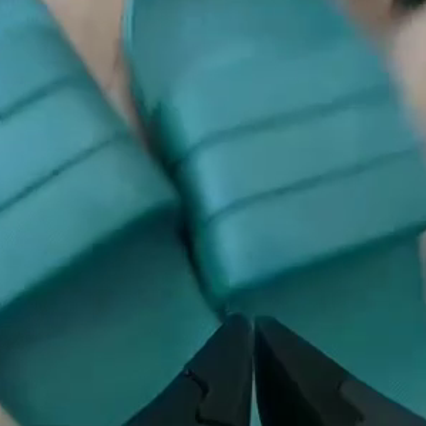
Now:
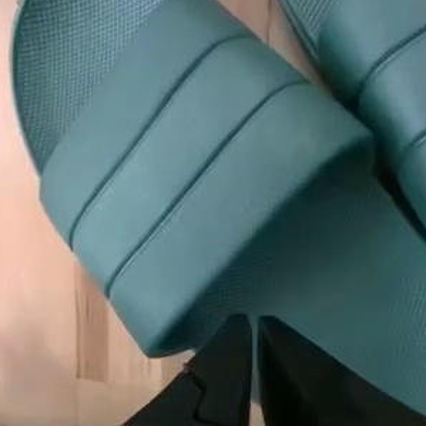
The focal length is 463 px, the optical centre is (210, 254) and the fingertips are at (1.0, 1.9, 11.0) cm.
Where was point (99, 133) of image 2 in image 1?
out of view
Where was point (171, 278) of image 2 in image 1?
out of view
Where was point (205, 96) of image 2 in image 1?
[43, 125]
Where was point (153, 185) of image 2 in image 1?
out of view
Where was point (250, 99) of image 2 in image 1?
[85, 140]
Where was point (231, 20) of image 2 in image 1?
[79, 65]
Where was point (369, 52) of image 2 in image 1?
[193, 131]
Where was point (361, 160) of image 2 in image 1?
[166, 219]
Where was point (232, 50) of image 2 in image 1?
[77, 93]
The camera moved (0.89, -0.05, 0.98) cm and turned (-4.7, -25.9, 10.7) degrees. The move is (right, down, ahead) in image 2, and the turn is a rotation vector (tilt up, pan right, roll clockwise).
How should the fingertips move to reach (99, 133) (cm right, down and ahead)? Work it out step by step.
In image 1: out of view, so can't triangulate
Depth by eye ≈ 16.1 cm
Right of the camera = (x − centre x) × depth / focal length = (99 − 210) × 16.1 / 463 = -3.9 cm
Down from the camera = (y − centre y) × depth / focal length = (133 − 254) × 16.1 / 463 = -4.2 cm
Offset = (right, down, depth) − fingertips = (-3.9, -4.2, 16.1) − (1.0, 1.9, 11.0) = (-4.9, -6.1, 5.1) cm
Between the fingers? no
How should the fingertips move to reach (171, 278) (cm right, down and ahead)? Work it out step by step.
In image 1: out of view, so can't triangulate
Depth by eye ≈ 15.2 cm
Right of the camera = (x − centre x) × depth / focal length = (171 − 210) × 15.2 / 463 = -1.3 cm
Down from the camera = (y − centre y) × depth / focal length = (278 − 254) × 15.2 / 463 = 0.8 cm
Offset = (right, down, depth) − fingertips = (-1.3, 0.8, 15.2) − (1.0, 1.9, 11.0) = (-2.3, -1.1, 4.2) cm
Between the fingers? no
